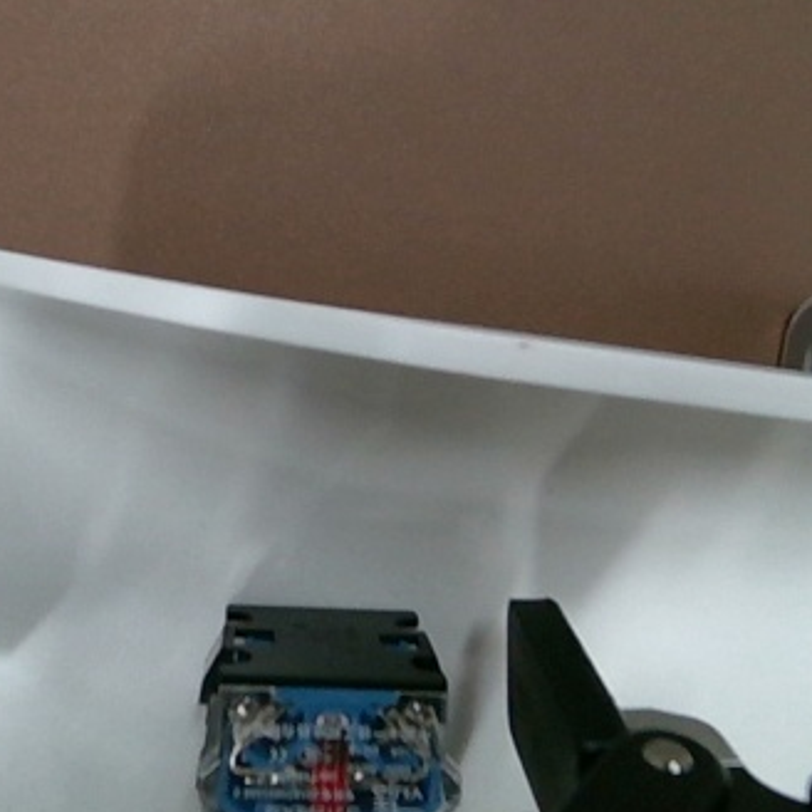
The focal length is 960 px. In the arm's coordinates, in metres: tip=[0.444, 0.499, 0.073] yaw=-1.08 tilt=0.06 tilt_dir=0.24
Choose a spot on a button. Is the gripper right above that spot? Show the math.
Button: pixel (328, 729)
Going straight down, the gripper lands at: (227, 622)
Error right in the image ~ 0.016 m
Error up in the image ~ -0.003 m
Image right, in the arm's axes = (cos(yaw), sin(yaw)) = (cos(-1.08), sin(-1.08)) = (0.471, -0.882)
Image up, in the arm's axes = (-sin(yaw), cos(yaw)) = (0.882, 0.471)
Move = error right * image right + error up * image up = 0.016 * (0.471, -0.882) + (-0.003) * (0.882, 0.471) = (0.005, -0.016) m
Goal = tip + move = (0.444, 0.499) + (0.005, -0.016) = (0.449, 0.483) m
Length of the move = sqrt(0.005**2 + (-0.016)**2) = 0.017 m
Lined up (within 0.02 m)? 0.017 < 0.02, so yes
